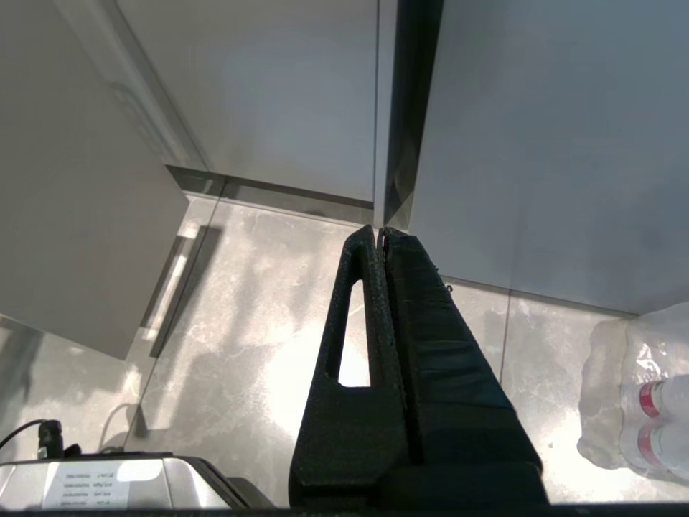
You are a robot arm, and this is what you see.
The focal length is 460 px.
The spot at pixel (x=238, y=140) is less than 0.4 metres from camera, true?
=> No.
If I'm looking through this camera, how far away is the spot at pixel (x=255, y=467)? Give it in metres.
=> Close to 0.724 metres.
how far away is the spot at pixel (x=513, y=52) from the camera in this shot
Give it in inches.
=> It's roughly 14.8 inches from the lens.
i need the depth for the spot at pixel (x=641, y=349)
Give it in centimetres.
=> Maybe 73.6 centimetres.
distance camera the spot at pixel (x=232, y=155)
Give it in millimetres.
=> 760 millimetres.
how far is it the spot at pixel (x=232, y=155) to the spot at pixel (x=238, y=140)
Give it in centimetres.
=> roughly 4.9 centimetres
